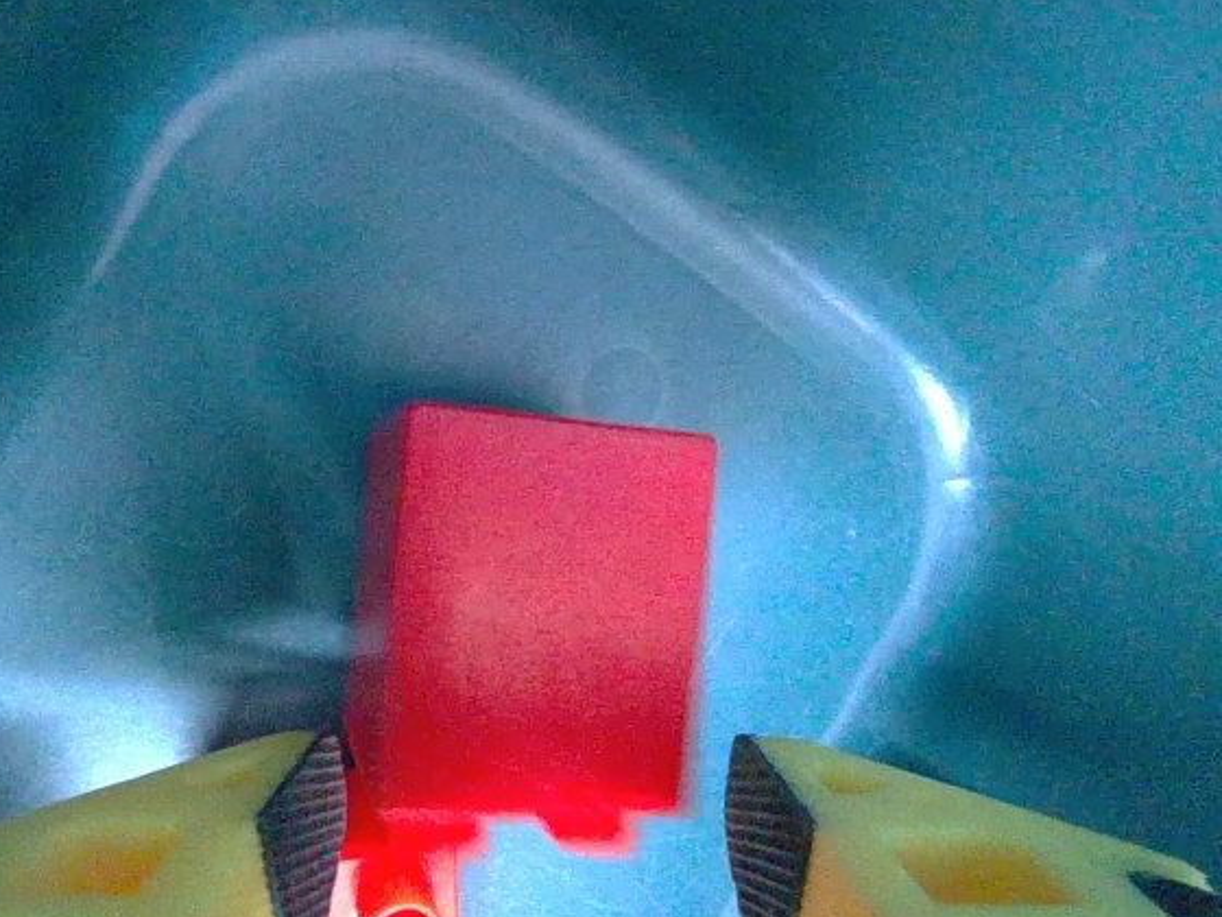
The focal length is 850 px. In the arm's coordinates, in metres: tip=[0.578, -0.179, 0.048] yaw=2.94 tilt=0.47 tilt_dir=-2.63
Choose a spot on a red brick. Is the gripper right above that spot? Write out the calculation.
Red brick: at (535, 623)
Where the gripper would land: (535, 778)
Offset right in the picture ~ -0.002 m
Offset up in the picture ~ 0.019 m
Picture right, in the arm's axes = (cos(yaw), sin(yaw)) = (cos(2.94), sin(2.94)) = (-0.980, 0.200)
Picture up, in the arm's axes = (-sin(yaw), cos(yaw)) = (-0.200, -0.980)
Move = offset right * picture right + offset up * picture up = -0.002 * (-0.980, 0.200) + 0.019 * (-0.200, -0.980) = (-0.002, -0.019) m
Goal = tip + move = (0.578, -0.179) + (-0.002, -0.019) = (0.576, -0.198) m
Length of the move = sqrt((-0.002)**2 + (-0.019)**2) = 0.019 m
Lined up (within 0.02 m)? 0.019 < 0.02, so yes
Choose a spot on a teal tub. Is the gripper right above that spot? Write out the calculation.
Teal tub: at (852, 206)
Where the gripper would land: (535, 778)
Offset right in the picture ~ 0.046 m
Offset up in the picture ~ 0.064 m
Picture right, in the arm's axes = (cos(yaw), sin(yaw)) = (cos(2.94), sin(2.94)) = (-0.980, 0.200)
Picture up, in the arm's axes = (-sin(yaw), cos(yaw)) = (-0.200, -0.980)
Move = offset right * picture right + offset up * picture up = 0.046 * (-0.980, 0.200) + 0.064 * (-0.200, -0.980) = (-0.058, -0.054) m
Goal = tip + move = (0.578, -0.179) + (-0.058, -0.054) = (0.520, -0.233) m
Length of the move = sqrt((-0.058)**2 + (-0.054)**2) = 0.079 m
Lined up (within 0.02 m)? 0.079 >= 0.02, so no
